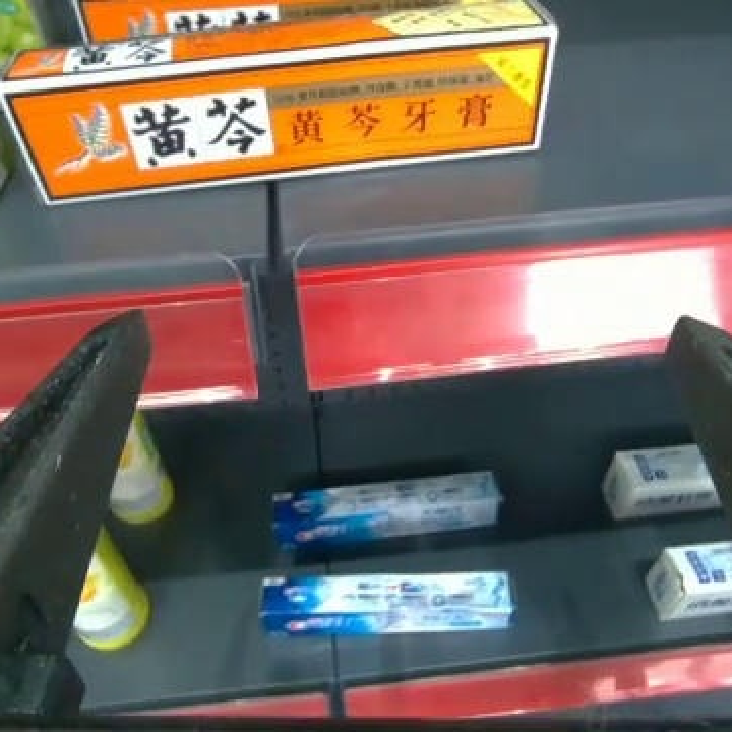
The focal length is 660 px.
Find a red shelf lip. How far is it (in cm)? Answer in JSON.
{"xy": [444, 316], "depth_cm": 22.9}
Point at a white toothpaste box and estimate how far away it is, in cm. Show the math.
Pixel: (696, 580)
Edge pixels: (697, 546), (706, 615)
Apparent span = sqrt((706 - 697)**2 + (615 - 546)**2) = 70 px
Physical span ~ 5.6 cm
Depth = focal length * physical span / apparent span = 660 * 5.6 / 70 = 52.8 cm
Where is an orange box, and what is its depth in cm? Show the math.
Pixel: (190, 110)
Edge pixels: (15, 129), (549, 71)
Apparent span = sqrt((549 - 15)**2 + (129 - 71)**2) = 537 px
Physical span ~ 18.8 cm
Depth = focal length * physical span / apparent span = 660 * 18.8 / 537 = 23.1 cm
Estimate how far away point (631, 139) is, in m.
0.261
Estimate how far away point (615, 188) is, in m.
0.236
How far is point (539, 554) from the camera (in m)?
0.607
